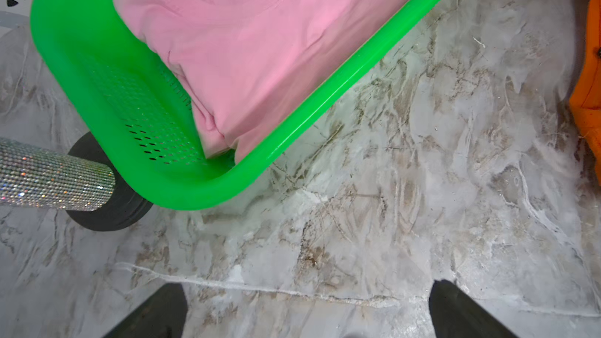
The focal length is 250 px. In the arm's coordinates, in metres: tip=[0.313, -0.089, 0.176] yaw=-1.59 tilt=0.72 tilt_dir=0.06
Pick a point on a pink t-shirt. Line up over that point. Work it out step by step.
Pink t-shirt: pixel (253, 34)
Spot straight below the gripper: (322, 245)
Offset right in the picture: about -0.071 m
Offset up in the picture: about 0.210 m
Picture right, in the arm's axes = (cos(yaw), sin(yaw)) = (cos(-1.59), sin(-1.59)) = (-0.019, -1.000)
Picture up, in the arm's axes = (-sin(yaw), cos(yaw)) = (1.000, -0.019)
Move = offset right * picture right + offset up * picture up = -0.071 * (-0.019, -1.000) + 0.210 * (1.000, -0.019) = (0.211, 0.067) m
Target = tip + move = (0.313, -0.089) + (0.211, 0.067) = (0.524, -0.022) m
Length of the move = sqrt(0.211^2 + 0.067^2) = 0.221 m
Lined up to begin with (within 0.02 m)? 0.221 >= 0.02, so no
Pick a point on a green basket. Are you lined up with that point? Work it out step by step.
Green basket: pixel (129, 99)
Spot straight below the gripper: (322, 245)
Offset right in the picture: about -0.180 m
Offset up in the picture: about 0.130 m
Picture right, in the arm's axes = (cos(yaw), sin(yaw)) = (cos(-1.59), sin(-1.59)) = (-0.019, -1.000)
Picture up, in the arm's axes = (-sin(yaw), cos(yaw)) = (1.000, -0.019)
Move = offset right * picture right + offset up * picture up = -0.180 * (-0.019, -1.000) + 0.130 * (1.000, -0.019) = (0.133, 0.178) m
Target = tip + move = (0.313, -0.089) + (0.133, 0.178) = (0.446, 0.089) m
Length of the move = sqrt(0.133^2 + 0.178^2) = 0.222 m
Lined up (within 0.02 m)? 0.222 >= 0.02, so no
